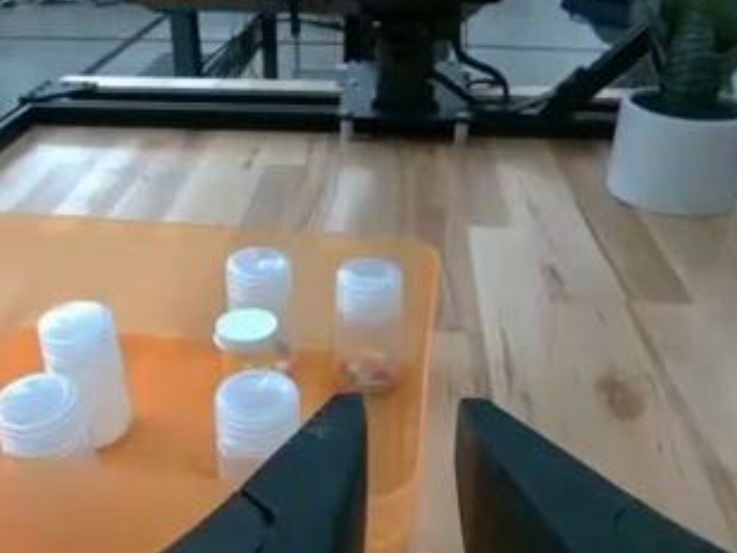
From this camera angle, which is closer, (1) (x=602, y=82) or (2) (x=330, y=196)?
(2) (x=330, y=196)

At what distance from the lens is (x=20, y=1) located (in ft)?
15.12

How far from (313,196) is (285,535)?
554 millimetres

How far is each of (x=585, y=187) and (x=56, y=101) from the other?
517mm

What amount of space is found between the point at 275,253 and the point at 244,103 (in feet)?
1.39

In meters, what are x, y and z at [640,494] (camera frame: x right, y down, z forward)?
(0.117, 0.094, 0.332)

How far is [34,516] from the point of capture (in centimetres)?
25.9

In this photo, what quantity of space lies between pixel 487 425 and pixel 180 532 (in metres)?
0.19

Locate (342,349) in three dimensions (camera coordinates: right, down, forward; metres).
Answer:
(-0.013, 0.037, 0.386)

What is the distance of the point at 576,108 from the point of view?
0.74m

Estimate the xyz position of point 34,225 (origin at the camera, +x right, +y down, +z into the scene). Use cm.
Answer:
(-18.3, -2.8, 41.9)

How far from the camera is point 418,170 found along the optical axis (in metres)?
0.67

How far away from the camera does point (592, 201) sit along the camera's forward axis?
615 millimetres

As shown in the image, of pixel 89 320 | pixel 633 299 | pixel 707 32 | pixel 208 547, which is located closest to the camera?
pixel 208 547

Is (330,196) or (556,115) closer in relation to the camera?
(330,196)

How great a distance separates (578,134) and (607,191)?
0.447 feet

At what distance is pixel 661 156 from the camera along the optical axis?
22.89 inches

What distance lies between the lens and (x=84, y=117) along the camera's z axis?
76.1 cm

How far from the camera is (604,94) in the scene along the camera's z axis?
757mm

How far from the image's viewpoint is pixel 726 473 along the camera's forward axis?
0.34 meters

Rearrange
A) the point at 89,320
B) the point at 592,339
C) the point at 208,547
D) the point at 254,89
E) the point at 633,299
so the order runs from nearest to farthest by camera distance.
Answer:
the point at 208,547, the point at 89,320, the point at 592,339, the point at 633,299, the point at 254,89

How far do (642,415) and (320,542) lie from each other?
1.130 feet

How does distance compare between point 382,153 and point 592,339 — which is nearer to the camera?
point 592,339
